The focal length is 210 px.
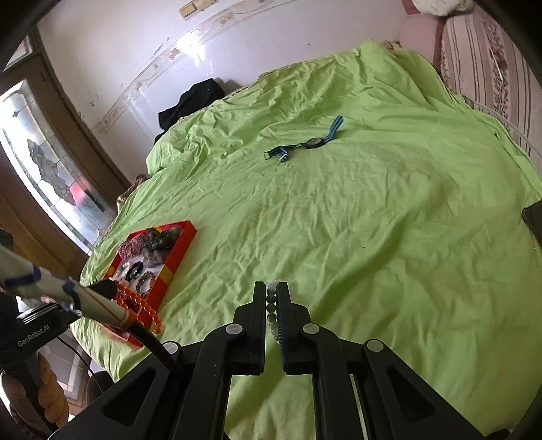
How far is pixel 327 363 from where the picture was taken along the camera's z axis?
0.194 ft

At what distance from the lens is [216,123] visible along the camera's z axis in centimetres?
60.6

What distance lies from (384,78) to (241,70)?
0.628 metres

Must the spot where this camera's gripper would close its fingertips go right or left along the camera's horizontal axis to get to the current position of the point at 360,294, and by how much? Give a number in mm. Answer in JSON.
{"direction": "right", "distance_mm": 94}

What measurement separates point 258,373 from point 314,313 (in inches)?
5.33

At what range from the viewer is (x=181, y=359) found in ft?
0.202

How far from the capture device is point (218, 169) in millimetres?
579

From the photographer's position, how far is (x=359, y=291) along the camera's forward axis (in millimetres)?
194

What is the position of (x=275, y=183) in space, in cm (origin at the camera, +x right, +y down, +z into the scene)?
(1.6, -9.9, 40.4)

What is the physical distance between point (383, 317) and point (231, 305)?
0.182m

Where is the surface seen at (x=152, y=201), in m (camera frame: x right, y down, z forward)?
(-0.409, -0.116, 0.660)

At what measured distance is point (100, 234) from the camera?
101.9cm

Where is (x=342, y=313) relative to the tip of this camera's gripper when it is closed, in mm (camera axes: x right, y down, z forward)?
(73, 42, 55)

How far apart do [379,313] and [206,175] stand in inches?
23.56

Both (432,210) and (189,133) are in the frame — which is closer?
(432,210)

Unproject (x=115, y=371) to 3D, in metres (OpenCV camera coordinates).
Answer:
(-0.274, 0.248, 0.236)

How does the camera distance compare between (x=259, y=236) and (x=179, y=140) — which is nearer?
(x=259, y=236)

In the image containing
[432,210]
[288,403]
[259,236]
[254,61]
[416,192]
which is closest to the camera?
[288,403]

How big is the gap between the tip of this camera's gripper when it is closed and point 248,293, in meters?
0.139

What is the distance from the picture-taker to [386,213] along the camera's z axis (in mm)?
244

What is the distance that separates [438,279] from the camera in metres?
0.153

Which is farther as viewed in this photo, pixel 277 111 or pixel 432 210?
pixel 277 111

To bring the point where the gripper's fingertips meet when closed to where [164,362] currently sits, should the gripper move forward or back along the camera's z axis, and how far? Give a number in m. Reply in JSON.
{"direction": "back", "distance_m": 0.076}

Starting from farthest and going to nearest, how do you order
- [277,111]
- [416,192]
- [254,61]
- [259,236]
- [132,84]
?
[132,84], [254,61], [277,111], [259,236], [416,192]

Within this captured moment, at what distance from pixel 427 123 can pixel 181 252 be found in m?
0.564

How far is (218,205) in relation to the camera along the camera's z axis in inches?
17.50

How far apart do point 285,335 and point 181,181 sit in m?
0.697
